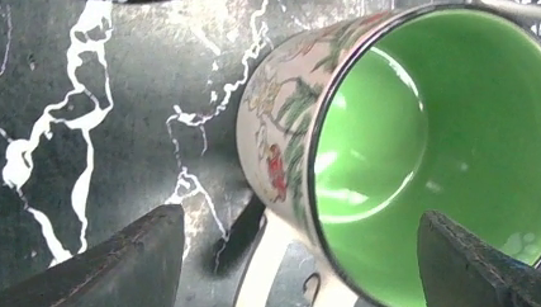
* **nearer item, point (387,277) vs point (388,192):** Point (387,277)
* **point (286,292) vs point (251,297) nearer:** Point (251,297)
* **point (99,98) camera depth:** 245 mm
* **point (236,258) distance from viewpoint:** 271 mm
